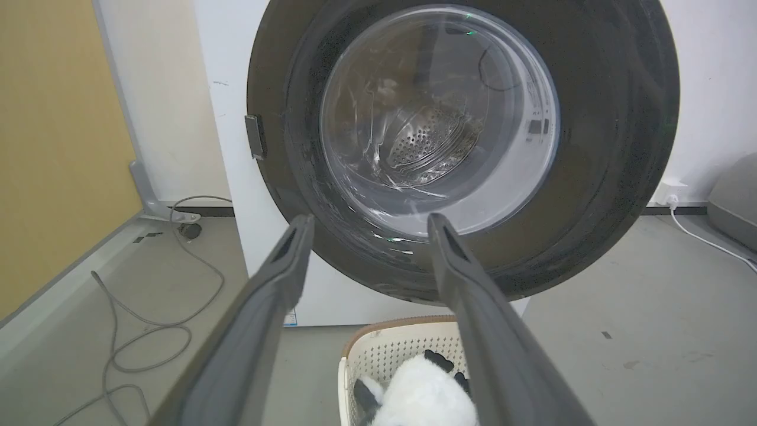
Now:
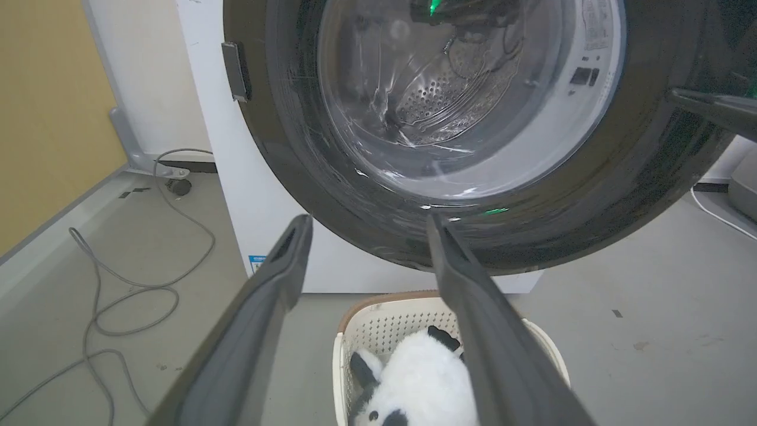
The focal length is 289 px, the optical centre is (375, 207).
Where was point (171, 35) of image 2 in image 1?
[189, 97]
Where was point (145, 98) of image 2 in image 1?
[162, 151]
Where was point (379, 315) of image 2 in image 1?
[379, 342]
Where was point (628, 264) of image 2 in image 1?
[615, 287]
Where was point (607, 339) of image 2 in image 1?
[598, 360]
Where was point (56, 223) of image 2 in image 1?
[78, 266]
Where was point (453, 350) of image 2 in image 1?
[448, 371]
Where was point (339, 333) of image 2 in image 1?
[343, 358]
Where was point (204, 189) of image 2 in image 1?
[214, 232]
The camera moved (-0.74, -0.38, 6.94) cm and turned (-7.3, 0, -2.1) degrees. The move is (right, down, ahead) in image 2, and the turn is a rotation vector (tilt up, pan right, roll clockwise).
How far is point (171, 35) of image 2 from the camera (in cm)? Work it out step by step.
Same point in image 1: (189, 97)
Lens distortion: too large to triangulate
Depth: about 75.8 cm
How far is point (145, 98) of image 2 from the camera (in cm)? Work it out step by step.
Same point in image 1: (162, 151)
Lens distortion: too large to triangulate
Depth: about 85.2 cm
